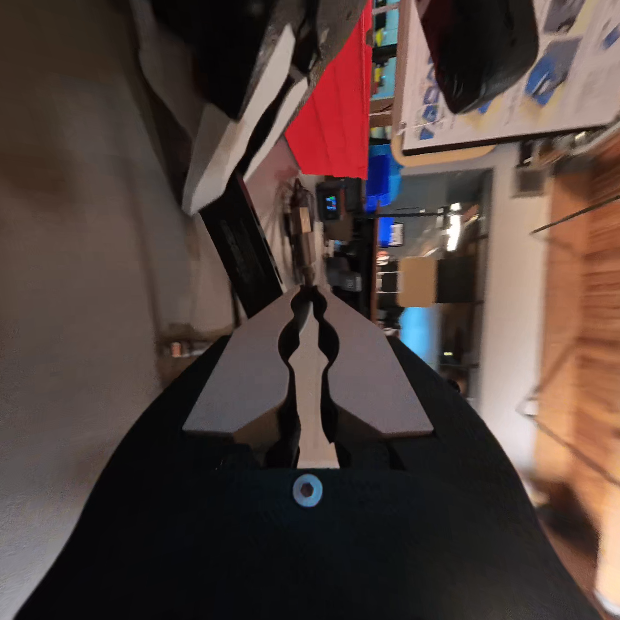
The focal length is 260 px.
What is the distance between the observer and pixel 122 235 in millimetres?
123

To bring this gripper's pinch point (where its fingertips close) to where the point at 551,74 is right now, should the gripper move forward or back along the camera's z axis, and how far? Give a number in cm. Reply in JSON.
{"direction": "forward", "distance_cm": 33.3}

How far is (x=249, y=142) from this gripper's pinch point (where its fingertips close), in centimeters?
9.3

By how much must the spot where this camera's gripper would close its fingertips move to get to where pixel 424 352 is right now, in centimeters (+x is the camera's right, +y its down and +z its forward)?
(172.7, 65.9, 377.1)

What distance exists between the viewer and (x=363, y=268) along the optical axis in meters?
1.858

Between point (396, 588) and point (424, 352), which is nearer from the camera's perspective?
point (396, 588)

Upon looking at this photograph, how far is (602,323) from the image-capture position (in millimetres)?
2985

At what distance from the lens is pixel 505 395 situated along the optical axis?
3.632 m

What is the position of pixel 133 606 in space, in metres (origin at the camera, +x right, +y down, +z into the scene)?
(-0.026, 0.043, 0.038)

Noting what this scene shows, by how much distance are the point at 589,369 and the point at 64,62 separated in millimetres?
4672

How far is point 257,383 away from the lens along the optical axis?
0.254 ft

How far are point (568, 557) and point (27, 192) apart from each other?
501.6 centimetres

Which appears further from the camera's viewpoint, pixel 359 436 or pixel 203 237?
pixel 203 237

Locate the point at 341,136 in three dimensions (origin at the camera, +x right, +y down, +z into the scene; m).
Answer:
(0.038, -0.208, 0.312)

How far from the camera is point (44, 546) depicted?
0.097 meters

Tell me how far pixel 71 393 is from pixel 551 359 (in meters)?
4.673

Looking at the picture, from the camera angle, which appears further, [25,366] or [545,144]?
[545,144]

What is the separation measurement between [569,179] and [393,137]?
14.233 ft

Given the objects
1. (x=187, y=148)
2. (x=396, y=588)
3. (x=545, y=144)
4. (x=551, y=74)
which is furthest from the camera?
(x=545, y=144)

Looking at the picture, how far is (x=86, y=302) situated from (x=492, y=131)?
729 millimetres

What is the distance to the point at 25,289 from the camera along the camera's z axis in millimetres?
89

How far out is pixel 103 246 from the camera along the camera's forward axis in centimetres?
11.5

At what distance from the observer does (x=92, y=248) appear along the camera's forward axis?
0.110m

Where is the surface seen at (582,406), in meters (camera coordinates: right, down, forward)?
(3.359, 1.193, 3.208)

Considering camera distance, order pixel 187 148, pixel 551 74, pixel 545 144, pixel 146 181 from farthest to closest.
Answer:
pixel 545 144 > pixel 551 74 > pixel 187 148 > pixel 146 181

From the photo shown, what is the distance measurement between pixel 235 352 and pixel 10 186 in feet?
0.297

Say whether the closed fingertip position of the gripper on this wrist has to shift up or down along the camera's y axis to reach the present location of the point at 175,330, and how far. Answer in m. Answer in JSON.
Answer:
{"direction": "down", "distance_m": 0.026}
